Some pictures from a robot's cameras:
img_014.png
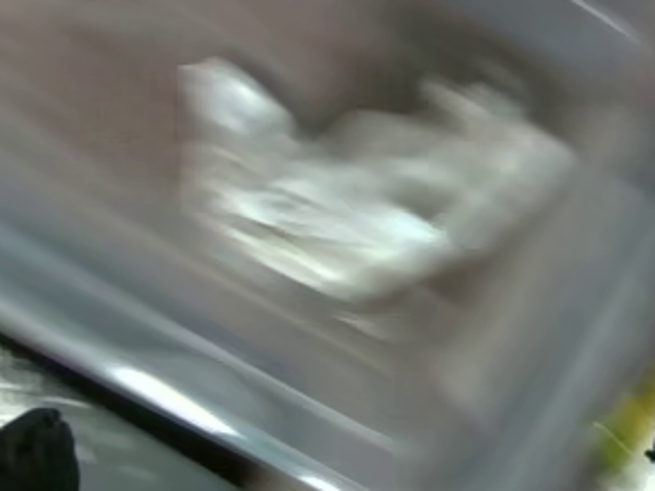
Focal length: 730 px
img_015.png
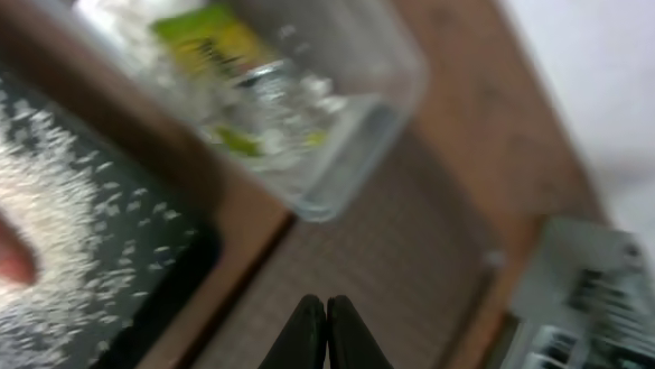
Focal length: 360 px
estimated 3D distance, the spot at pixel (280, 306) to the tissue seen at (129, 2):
255 mm
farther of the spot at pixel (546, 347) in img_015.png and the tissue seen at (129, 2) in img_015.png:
the spot at pixel (546, 347) in img_015.png
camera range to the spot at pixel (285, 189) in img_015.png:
214 mm
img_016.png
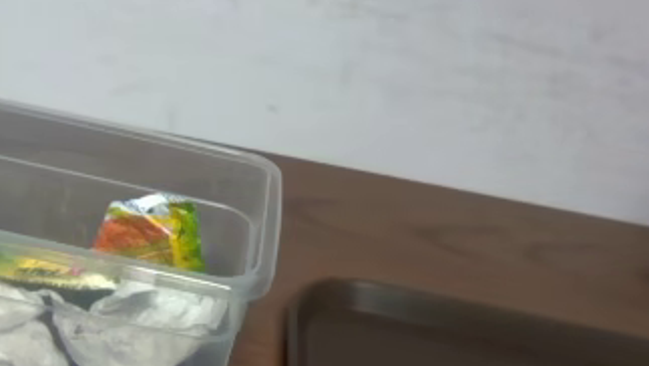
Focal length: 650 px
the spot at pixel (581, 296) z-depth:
530 mm
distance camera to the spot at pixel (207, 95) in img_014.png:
242 mm
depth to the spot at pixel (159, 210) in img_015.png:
258 mm
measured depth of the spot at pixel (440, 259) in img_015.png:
434 mm
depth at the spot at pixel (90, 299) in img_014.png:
249 mm
